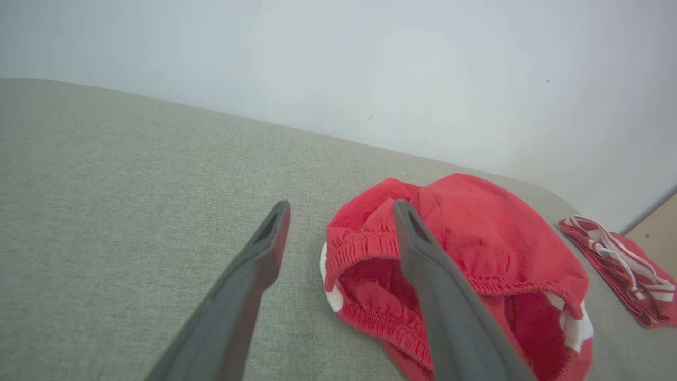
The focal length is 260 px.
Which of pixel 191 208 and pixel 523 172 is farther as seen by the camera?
pixel 523 172

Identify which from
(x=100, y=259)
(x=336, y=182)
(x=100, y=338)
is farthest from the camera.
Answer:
(x=336, y=182)

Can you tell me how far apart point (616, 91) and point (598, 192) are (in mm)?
370

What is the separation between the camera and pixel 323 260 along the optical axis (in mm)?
201

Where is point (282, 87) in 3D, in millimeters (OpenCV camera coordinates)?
(-118, -234, 517)

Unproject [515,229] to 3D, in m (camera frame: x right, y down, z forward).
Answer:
(0.153, 0.023, 0.221)

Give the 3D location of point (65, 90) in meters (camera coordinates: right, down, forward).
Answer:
(-0.352, -0.144, 0.304)

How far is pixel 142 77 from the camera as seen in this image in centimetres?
47.1

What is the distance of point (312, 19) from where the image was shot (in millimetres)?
451

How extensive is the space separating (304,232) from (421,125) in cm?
48.7

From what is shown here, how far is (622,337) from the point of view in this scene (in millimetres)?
268

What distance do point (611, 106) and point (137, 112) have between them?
1019mm

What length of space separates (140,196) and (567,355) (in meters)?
0.325

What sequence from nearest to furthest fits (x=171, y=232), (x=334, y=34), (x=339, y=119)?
(x=171, y=232) < (x=334, y=34) < (x=339, y=119)

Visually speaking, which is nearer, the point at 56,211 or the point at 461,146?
the point at 56,211

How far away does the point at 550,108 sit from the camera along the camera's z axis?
617mm

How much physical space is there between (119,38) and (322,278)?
22.16 inches

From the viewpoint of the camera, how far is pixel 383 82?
534 mm

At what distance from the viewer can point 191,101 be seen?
0.510 metres

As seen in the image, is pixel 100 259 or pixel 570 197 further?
pixel 570 197

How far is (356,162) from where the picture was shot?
0.358m

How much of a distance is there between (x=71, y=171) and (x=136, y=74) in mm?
378

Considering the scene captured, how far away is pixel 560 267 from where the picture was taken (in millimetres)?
196
